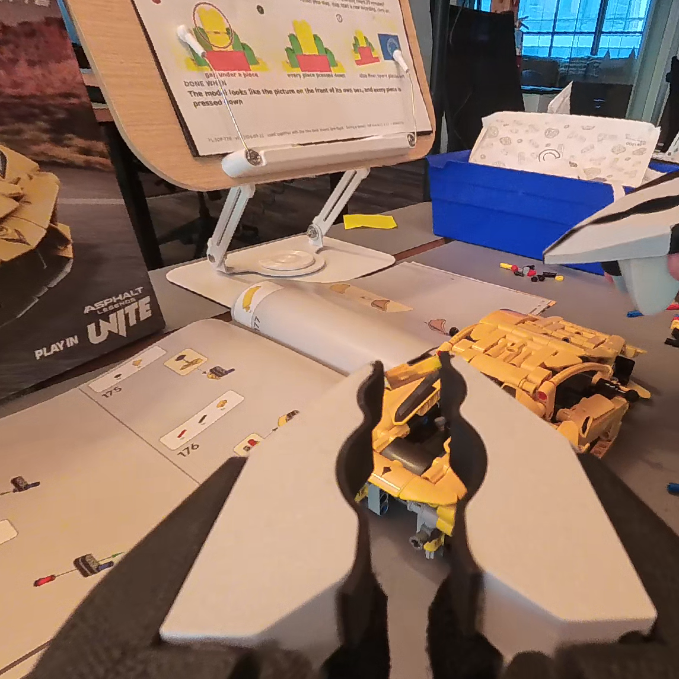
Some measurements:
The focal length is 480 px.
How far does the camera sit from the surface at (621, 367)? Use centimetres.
That's 32.5 cm.
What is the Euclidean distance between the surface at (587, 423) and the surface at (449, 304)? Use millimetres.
Around 261 mm, point to point.
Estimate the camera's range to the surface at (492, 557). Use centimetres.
Around 6.7 cm.
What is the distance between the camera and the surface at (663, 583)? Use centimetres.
The surface at (663, 583) sits about 5.8 cm away.
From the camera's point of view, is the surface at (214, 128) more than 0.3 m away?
Yes
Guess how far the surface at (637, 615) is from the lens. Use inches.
I'd estimate 2.1 in.
